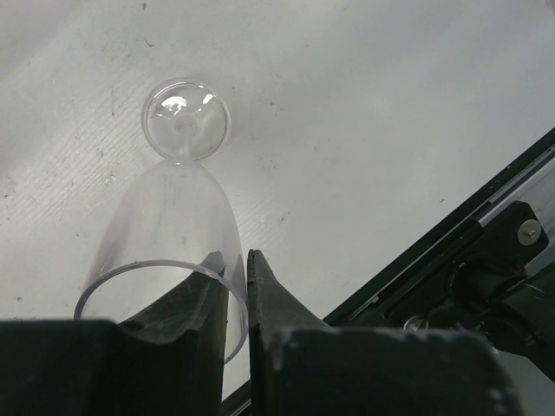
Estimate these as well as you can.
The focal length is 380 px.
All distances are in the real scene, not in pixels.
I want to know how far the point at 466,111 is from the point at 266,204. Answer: 223 mm
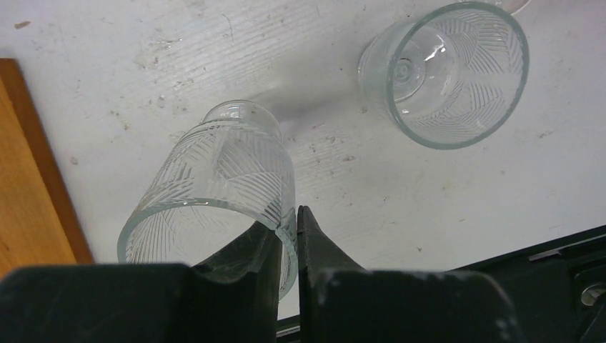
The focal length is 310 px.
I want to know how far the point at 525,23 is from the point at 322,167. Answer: 196 mm
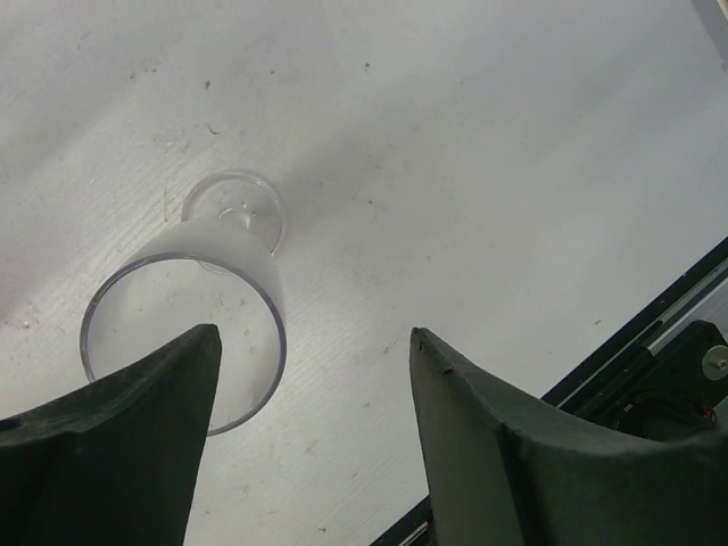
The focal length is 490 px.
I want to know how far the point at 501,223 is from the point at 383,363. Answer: 135 mm
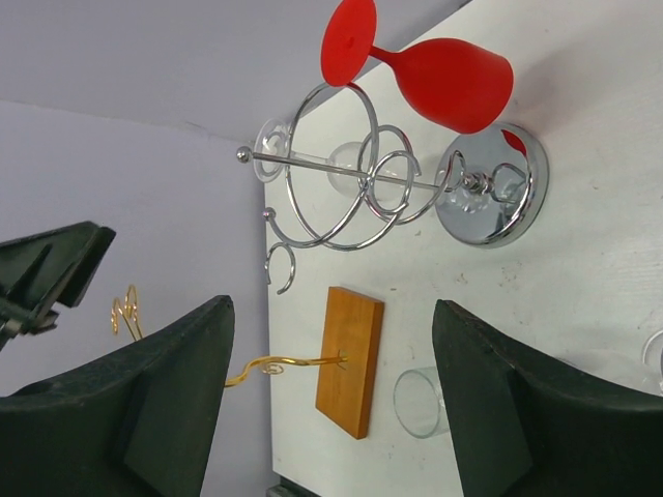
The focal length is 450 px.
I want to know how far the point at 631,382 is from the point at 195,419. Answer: 425 mm
